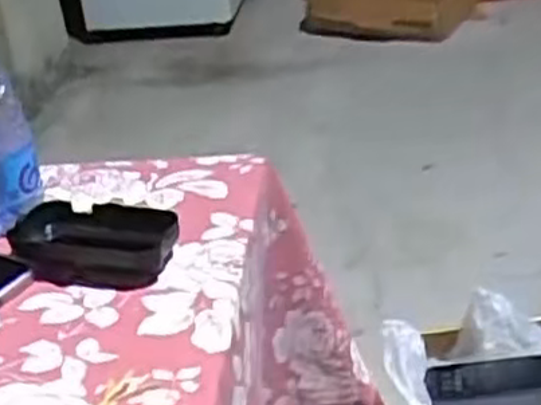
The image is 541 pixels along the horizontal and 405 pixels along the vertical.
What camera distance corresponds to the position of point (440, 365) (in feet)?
2.70

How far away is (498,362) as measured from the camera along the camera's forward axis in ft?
2.62

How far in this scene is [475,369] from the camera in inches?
31.23

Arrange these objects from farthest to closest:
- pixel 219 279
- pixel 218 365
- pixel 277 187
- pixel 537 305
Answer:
pixel 537 305 → pixel 277 187 → pixel 219 279 → pixel 218 365

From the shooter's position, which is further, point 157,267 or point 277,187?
point 277,187

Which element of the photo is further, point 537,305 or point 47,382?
point 537,305

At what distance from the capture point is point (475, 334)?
81.3 centimetres

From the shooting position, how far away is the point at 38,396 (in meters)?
0.50

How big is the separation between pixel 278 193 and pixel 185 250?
135 millimetres

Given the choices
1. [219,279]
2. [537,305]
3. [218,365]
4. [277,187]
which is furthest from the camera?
[537,305]

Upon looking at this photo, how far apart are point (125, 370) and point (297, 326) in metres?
0.26

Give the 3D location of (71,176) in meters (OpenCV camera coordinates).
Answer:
(-0.157, -0.021, 0.733)

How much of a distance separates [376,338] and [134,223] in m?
1.38

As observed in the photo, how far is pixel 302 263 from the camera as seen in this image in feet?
2.47

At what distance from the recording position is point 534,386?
2.496 feet

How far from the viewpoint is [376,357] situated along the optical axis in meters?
1.93

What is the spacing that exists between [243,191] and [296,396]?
19.9cm

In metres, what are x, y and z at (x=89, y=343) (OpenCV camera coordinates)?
(-0.106, 0.083, 0.541)

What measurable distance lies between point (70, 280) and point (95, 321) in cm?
4.9

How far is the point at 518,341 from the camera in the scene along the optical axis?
808 mm

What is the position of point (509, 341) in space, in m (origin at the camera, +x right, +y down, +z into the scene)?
(0.208, 0.121, 0.808)

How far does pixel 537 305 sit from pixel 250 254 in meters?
1.42
